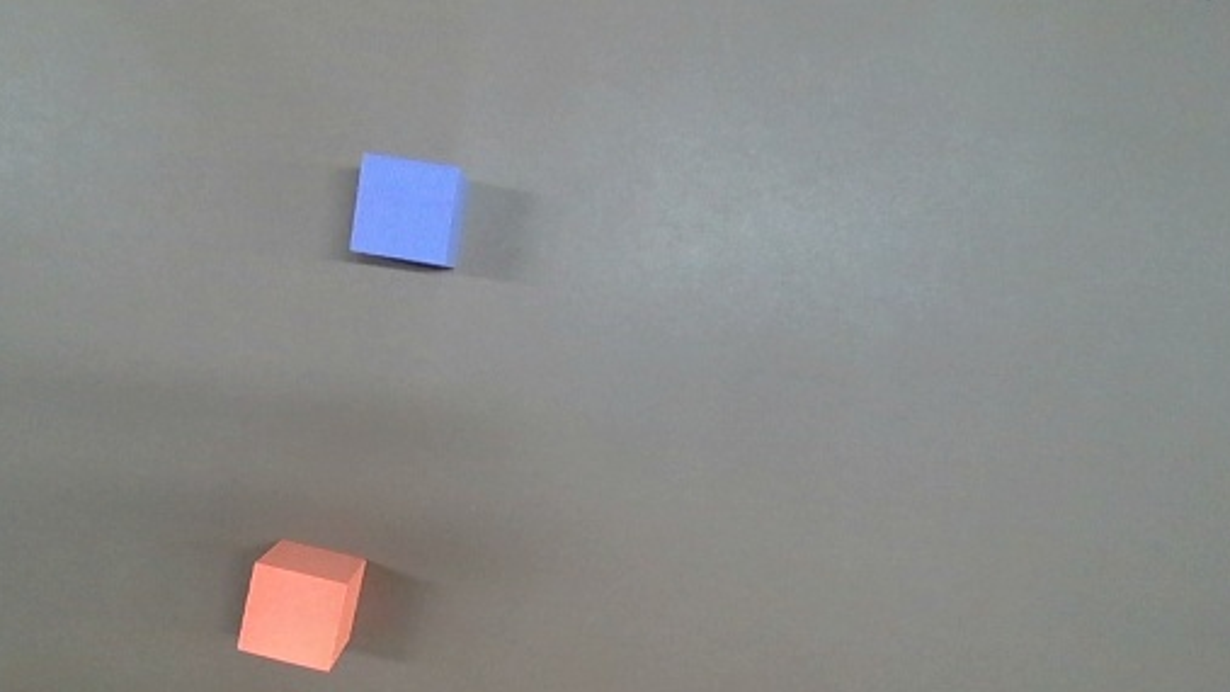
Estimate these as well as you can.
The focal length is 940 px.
* **camera-to-blue block at pixel x=408, y=219 distance:** 22.4 inches
* **the blue block at pixel x=408, y=219 width across:** 2.5 inches
* **measured depth of the orange block at pixel x=306, y=588:** 23.6 inches
